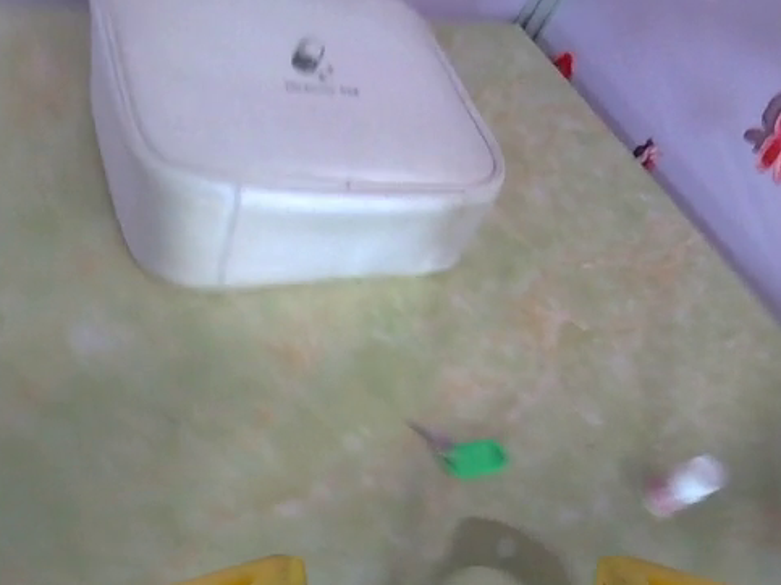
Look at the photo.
Input: Would the white case at <291, 134> need to travel left to come in line with the gripper, which stays still?
A) Yes
B) No
Output: B
Input: If the small white vial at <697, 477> were slid to the white case at <291, 134>, which way would it move in the image, down or up?
A) up
B) down
Output: A
Input: On the image's horizontal axis, does the white case at <291, 134> fall left or right of the small white vial?
A) left
B) right
Output: A
